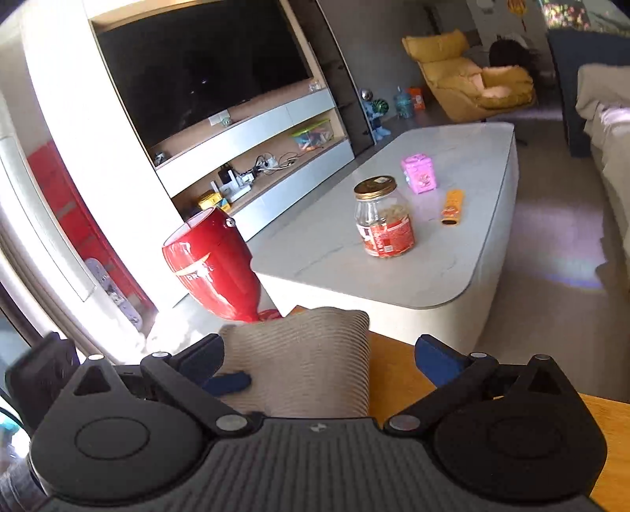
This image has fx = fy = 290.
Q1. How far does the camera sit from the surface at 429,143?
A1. 108.0cm

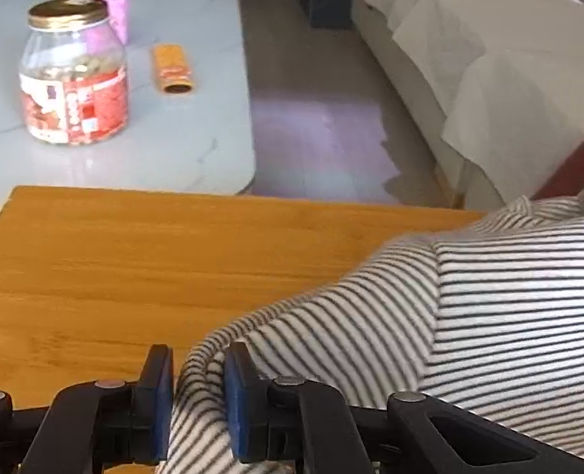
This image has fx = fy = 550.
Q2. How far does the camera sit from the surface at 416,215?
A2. 31.6cm

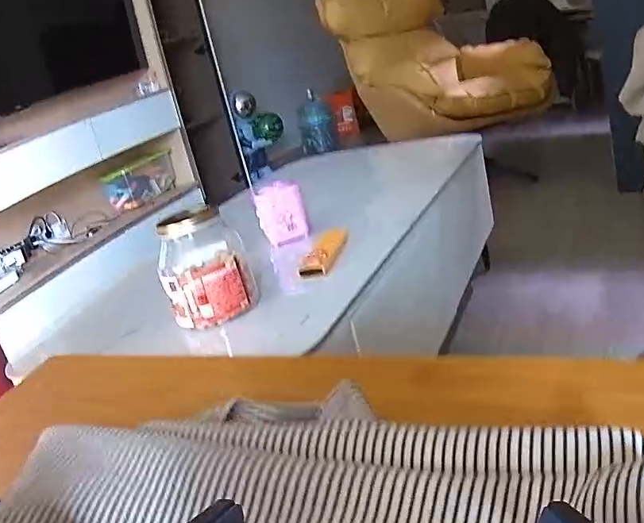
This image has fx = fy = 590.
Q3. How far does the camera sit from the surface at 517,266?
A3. 163.9cm

